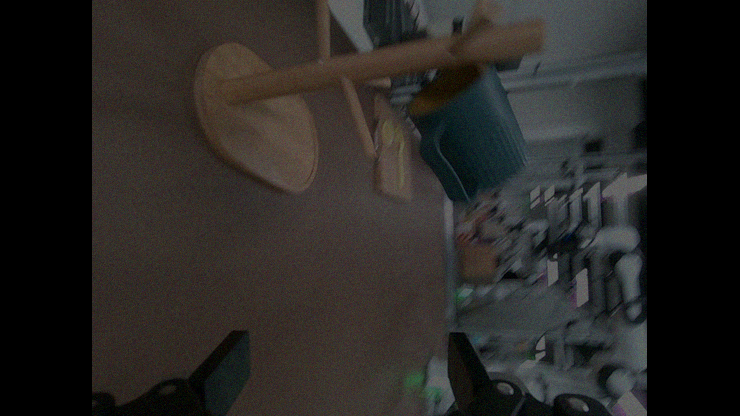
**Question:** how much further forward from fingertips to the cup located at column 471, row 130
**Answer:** ~11.5 centimeters.

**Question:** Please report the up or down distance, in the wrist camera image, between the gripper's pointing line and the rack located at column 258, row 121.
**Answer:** Up: 14.3 centimeters.

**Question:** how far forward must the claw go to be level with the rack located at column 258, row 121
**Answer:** ~21.9 centimeters.

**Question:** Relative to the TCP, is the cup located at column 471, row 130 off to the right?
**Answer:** Yes.

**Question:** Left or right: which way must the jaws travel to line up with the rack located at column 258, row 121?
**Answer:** Left.

